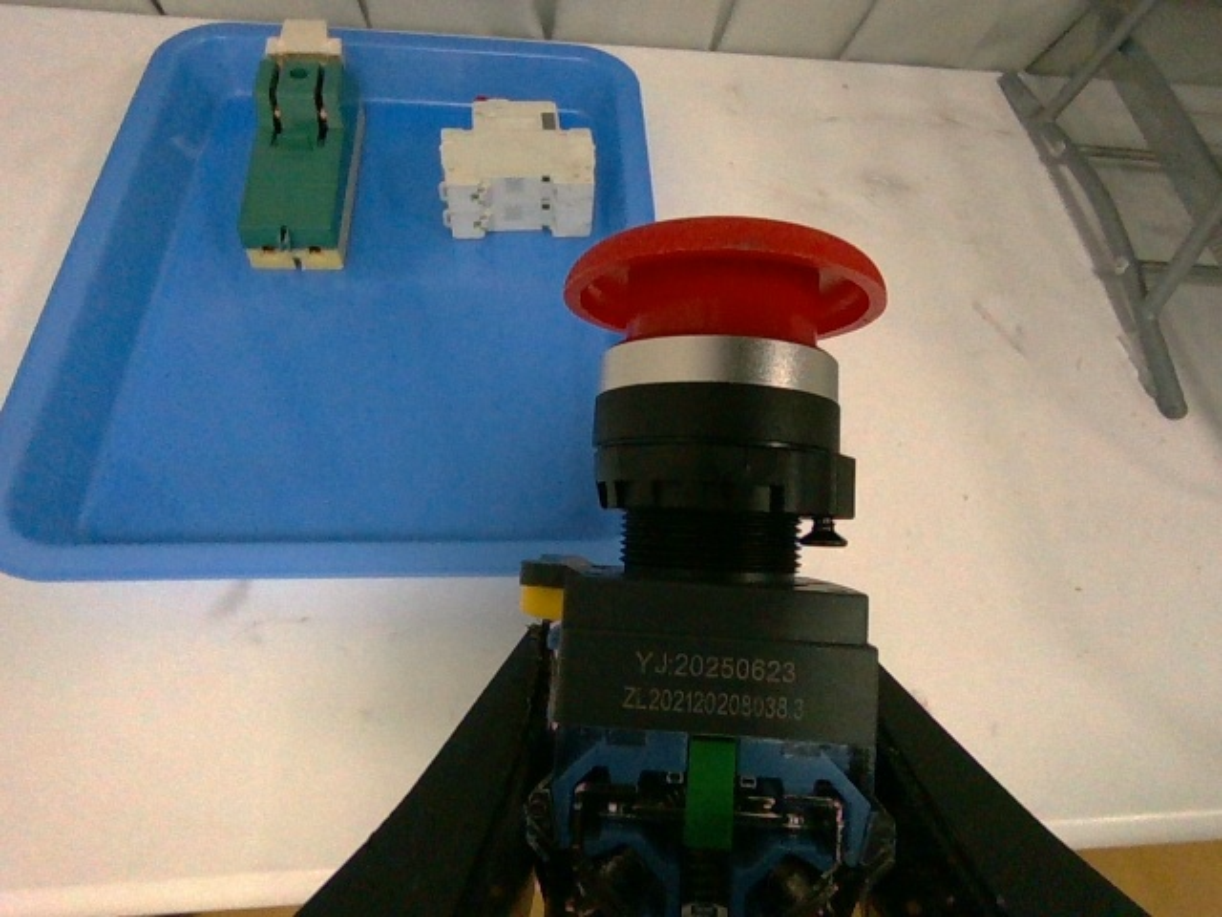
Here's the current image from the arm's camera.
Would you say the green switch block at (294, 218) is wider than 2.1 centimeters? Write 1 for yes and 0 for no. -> 1
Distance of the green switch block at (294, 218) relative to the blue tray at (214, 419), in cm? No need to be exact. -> Approximately 10 centimeters.
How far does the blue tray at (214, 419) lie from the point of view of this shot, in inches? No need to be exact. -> Approximately 13 inches.
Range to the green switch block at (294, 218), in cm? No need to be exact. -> Approximately 35 centimeters.
